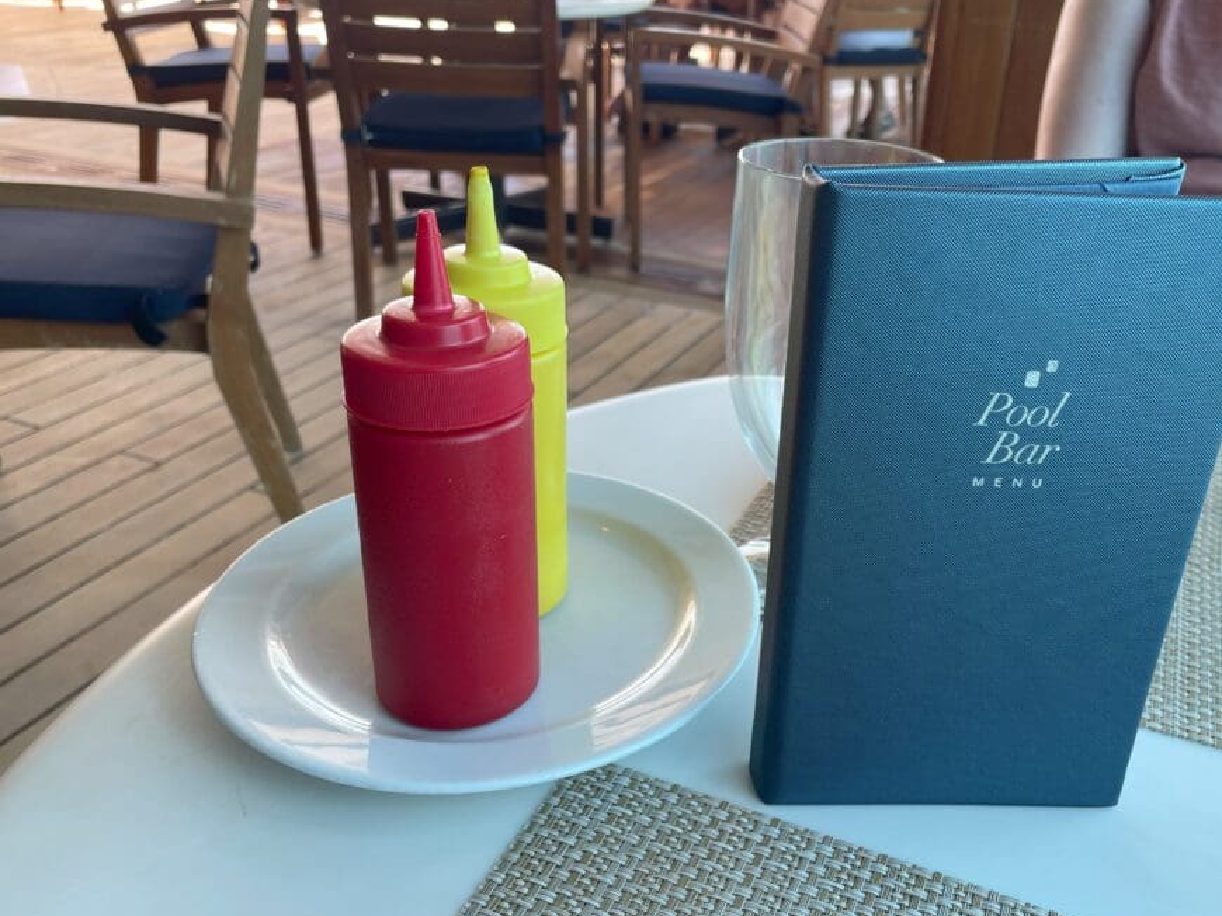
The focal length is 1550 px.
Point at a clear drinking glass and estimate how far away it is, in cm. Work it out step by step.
Position in the image: (776, 280)
Endpoints: (759, 578), (805, 138)
Apparent size = √((805 - 759)² + (578 - 138)²) = 442 px
True size ≈ 18.0 cm
Depth = focal length × true size / apparent size = 1550 × 18.0 / 442 = 63.1 cm
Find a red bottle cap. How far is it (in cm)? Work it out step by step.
Position in the image: (434, 356)
Endpoints: (365, 319), (521, 408)
Apparent size = √((521 - 365)² + (408 - 319)²) = 180 px
True size ≈ 5.7 cm
Depth = focal length × true size / apparent size = 1550 × 5.7 / 180 = 49.1 cm
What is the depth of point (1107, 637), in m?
0.547
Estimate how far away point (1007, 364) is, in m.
0.492
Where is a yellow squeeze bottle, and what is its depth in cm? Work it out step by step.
Position in the image: (545, 349)
Endpoints: (481, 167), (558, 603)
Apparent size = √((558 - 481)² + (603 - 167)²) = 443 px
True size ≈ 16.5 cm
Depth = focal length × true size / apparent size = 1550 × 16.5 / 443 = 57.7 cm
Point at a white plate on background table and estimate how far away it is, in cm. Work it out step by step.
Position in the image: (592, 651)
Endpoints: (198, 682), (756, 621)
Apparent size = √((756 - 198)² + (682 - 621)²) = 561 px
True size ≈ 21.9 cm
Depth = focal length × true size / apparent size = 1550 × 21.9 / 561 = 60.5 cm
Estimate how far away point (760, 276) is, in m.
0.619
